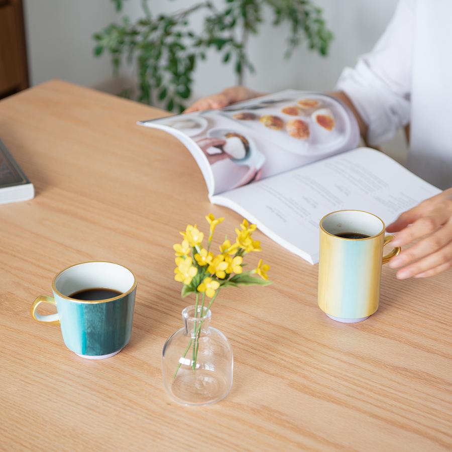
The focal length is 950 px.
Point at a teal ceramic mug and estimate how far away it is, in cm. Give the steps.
Location: (95, 314)
Opposite edges: (87, 262), (96, 358)
Size in the image = √((96 − 87)² + (358 − 262)²) = 96 px
Actual size ≈ 9.1 cm
Depth = focal length × actual size / size in the image = 950 × 9.1 / 96 = 90.1 cm
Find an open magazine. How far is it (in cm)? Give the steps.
Location: (294, 165)
Opposite edges: (140, 122), (437, 193)
Size in the image = √((437 − 140)² + (193 − 122)²) = 305 px
Actual size ≈ 37.9 cm
Depth = focal length × actual size / size in the image = 950 × 37.9 / 305 = 118.0 cm
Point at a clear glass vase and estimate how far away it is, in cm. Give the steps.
Location: (197, 361)
Opposite edges: (193, 306), (199, 404)
Size in the image = √((199 − 193)² + (404 − 306)²) = 98 px
Actual size ≈ 9.0 cm
Depth = focal length × actual size / size in the image = 950 × 9.0 / 98 = 87.2 cm
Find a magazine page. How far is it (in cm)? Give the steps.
Location: (325, 196)
Opposite edges: (213, 202), (436, 188)
Size in the image = √((436 − 213)² + (202 − 188)²) = 223 px
Actual size ≈ 27.1 cm
Depth = focal length × actual size / size in the image = 950 × 27.1 / 223 = 115.4 cm
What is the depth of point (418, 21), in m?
1.417
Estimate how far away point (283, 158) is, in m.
1.196
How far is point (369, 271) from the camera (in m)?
0.919
